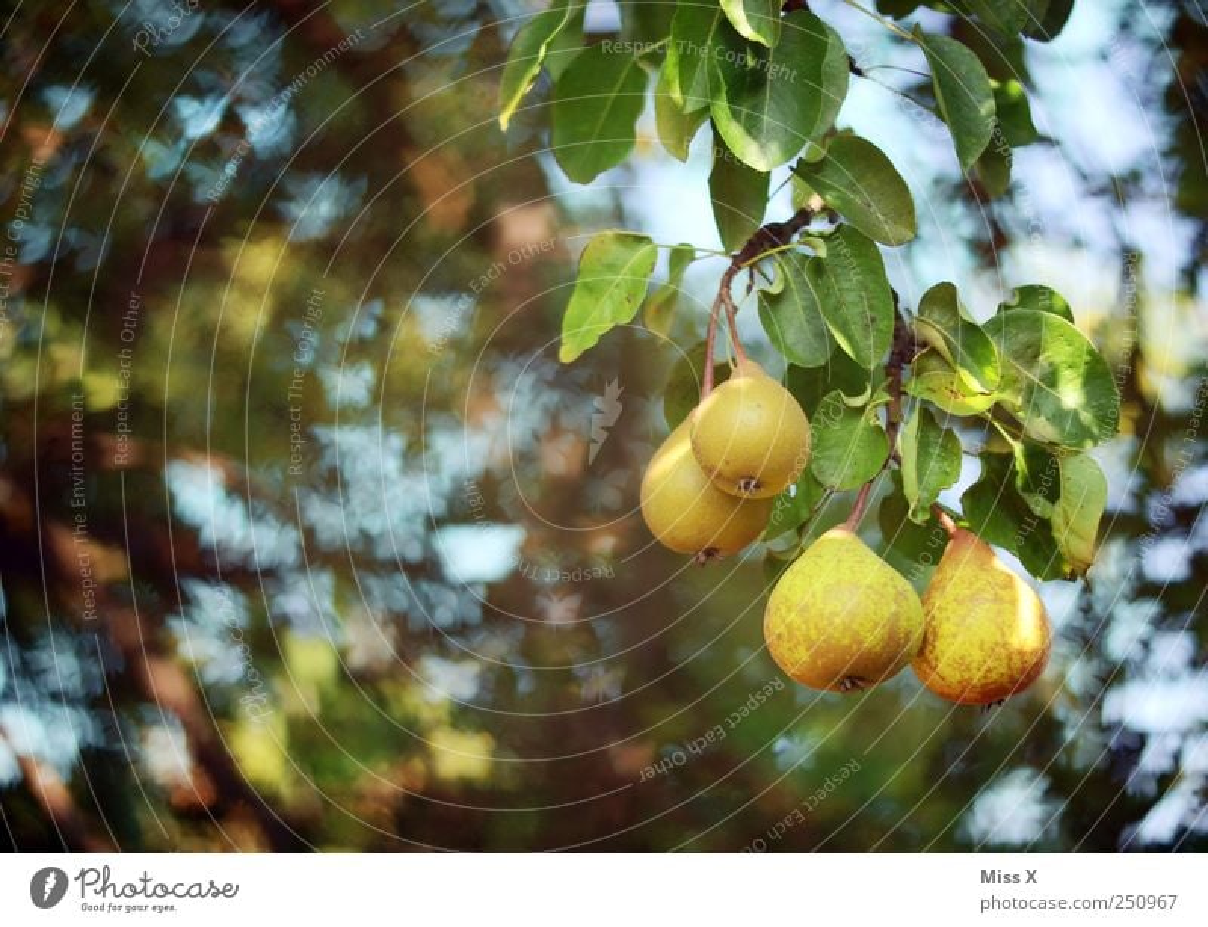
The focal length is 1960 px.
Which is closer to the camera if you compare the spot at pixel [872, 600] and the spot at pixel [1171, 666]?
spot at pixel [872, 600]
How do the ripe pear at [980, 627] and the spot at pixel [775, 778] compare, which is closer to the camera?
ripe pear at [980, 627]
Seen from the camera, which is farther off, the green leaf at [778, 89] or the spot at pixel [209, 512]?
spot at pixel [209, 512]
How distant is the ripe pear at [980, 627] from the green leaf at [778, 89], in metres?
0.243
